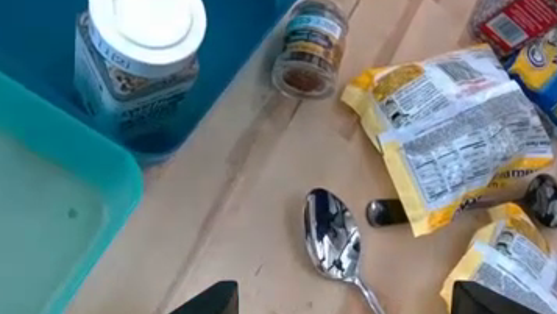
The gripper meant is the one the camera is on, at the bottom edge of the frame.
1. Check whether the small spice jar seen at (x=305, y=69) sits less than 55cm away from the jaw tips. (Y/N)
Y
